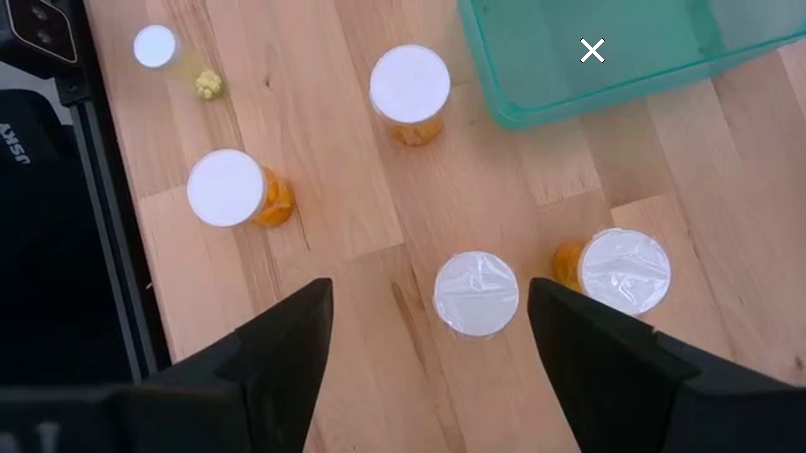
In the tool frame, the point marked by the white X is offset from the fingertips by 0.122m right, 0.073m up and 0.212m forward.
